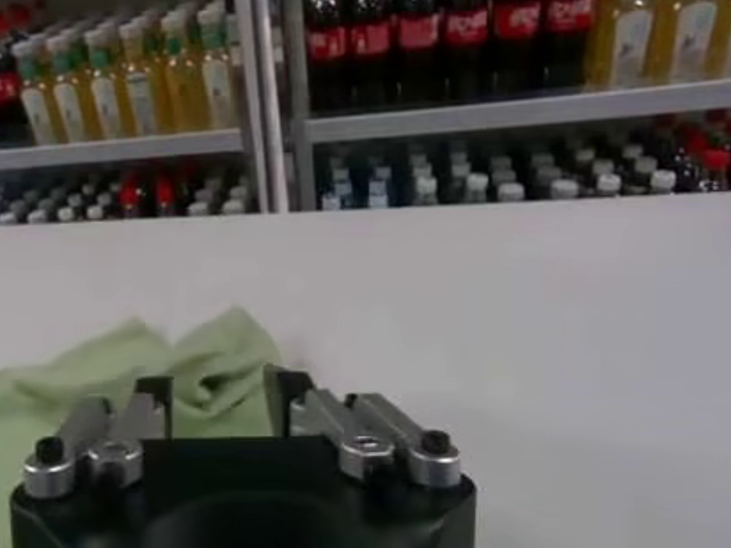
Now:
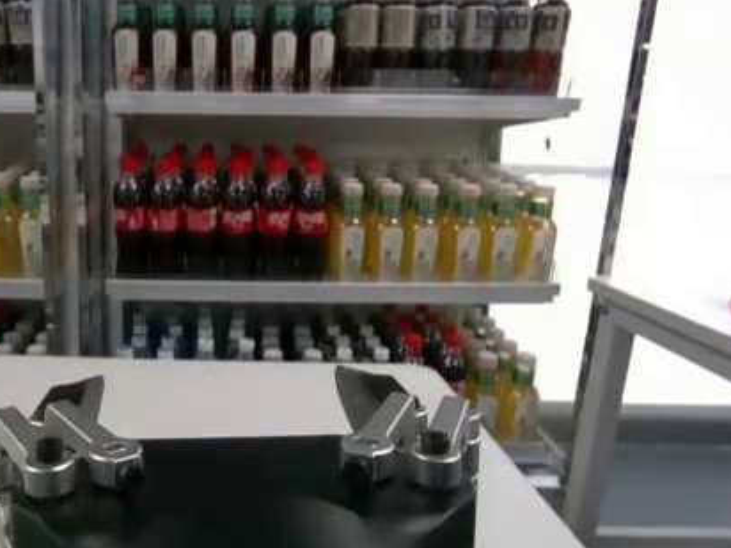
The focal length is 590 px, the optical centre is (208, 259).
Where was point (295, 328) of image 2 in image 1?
[533, 157]
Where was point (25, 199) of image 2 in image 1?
[206, 37]
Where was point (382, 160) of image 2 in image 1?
out of view
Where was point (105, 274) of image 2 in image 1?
[300, 114]
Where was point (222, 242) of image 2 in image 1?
[447, 56]
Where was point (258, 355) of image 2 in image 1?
[491, 194]
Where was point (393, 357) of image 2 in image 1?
[679, 183]
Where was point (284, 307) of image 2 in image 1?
[514, 133]
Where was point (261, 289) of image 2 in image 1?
[500, 112]
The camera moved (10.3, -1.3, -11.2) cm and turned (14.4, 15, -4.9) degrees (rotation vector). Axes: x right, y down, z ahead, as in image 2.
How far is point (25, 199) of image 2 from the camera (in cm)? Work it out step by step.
Match in image 1: (206, 37)
Lens distortion: small
Without the rotation = (206, 37) rotated by (-14.4, -15, 4.9) degrees = (65, 185)
Shift in x = 65 - 25 = 40 px
Pixels from centre = 65 - 208 = -143 px
Depth = (focal length × move right - pixels from centre × move ahead) / shift = (590 × 10.3 - (-143) × (-11.2)) / 40 = (6077 - 1601.6) / 40 = 4475.4 / 40 = 111.9 cm
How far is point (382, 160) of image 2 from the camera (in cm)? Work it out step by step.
Match in image 1: out of view, so can't triangulate
Estimated depth ≈ 139.1 cm
